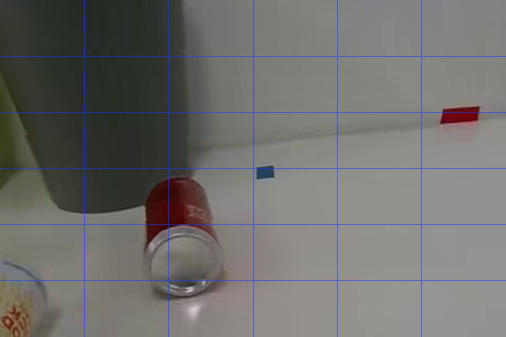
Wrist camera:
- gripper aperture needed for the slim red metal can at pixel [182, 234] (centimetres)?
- My estimate is 4.7 cm.
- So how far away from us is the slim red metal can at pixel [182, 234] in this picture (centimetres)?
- Roughly 34.0 cm from the viewpoint.
